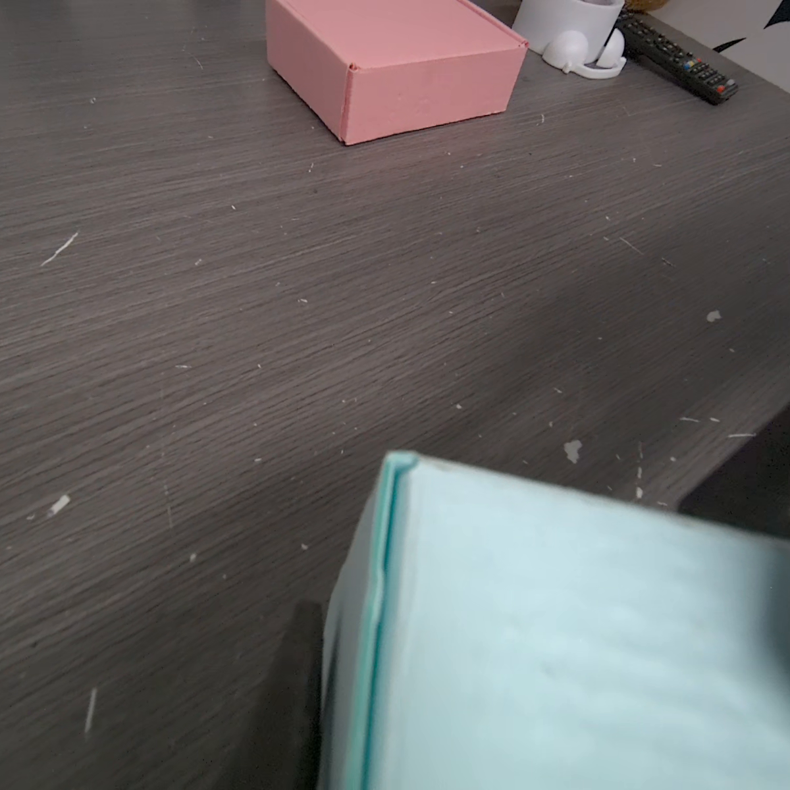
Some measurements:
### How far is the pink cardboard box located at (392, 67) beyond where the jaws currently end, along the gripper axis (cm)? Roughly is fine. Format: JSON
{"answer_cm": 25}

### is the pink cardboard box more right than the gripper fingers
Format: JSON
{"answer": true}

